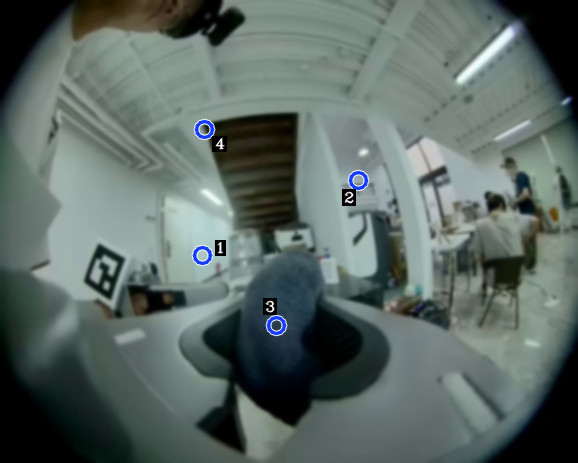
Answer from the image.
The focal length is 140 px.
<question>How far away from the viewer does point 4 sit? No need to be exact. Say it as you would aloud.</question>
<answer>Four feet.</answer>
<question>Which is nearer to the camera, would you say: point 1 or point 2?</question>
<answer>Point 1.</answer>
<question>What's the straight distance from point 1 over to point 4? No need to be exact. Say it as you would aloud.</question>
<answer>Ten feet.</answer>
